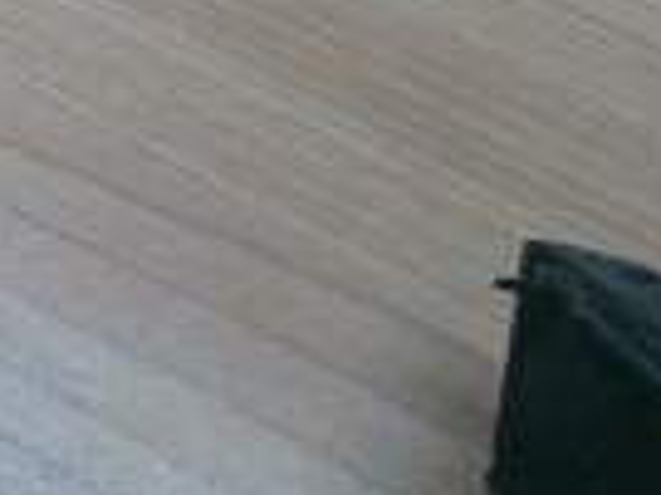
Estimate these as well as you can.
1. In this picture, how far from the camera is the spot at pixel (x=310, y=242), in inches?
Depth: 5 inches.
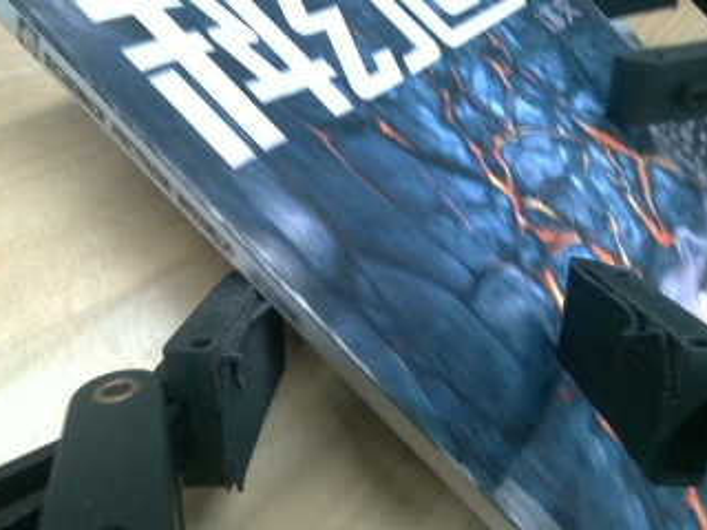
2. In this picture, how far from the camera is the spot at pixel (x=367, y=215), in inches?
Depth: 3 inches.
